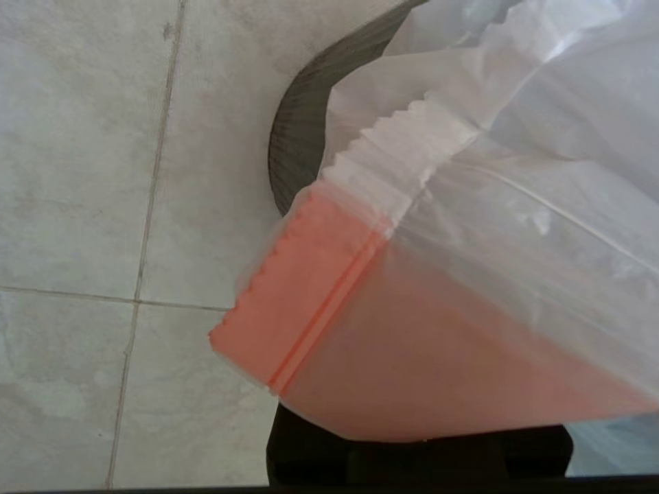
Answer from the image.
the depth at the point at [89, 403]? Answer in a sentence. Judging by eye, the point at [89, 403] is 35.7 centimetres from the camera.
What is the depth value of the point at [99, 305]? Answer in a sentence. Along the camera's viewing axis, the point at [99, 305] is 33.7 centimetres out.
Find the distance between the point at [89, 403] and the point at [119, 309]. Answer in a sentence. Going straight from the point at [89, 403] to the point at [119, 309] covers 8.4 centimetres.
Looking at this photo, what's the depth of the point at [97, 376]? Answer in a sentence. The distance between the lens and the point at [97, 376] is 35.2 centimetres.
